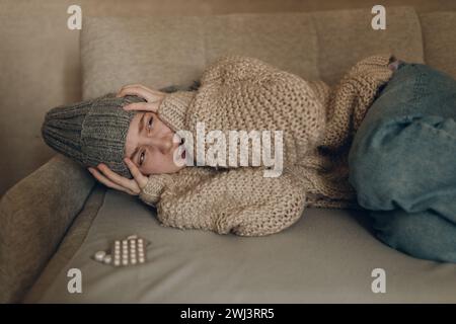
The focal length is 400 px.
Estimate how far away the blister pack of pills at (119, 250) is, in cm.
74.5
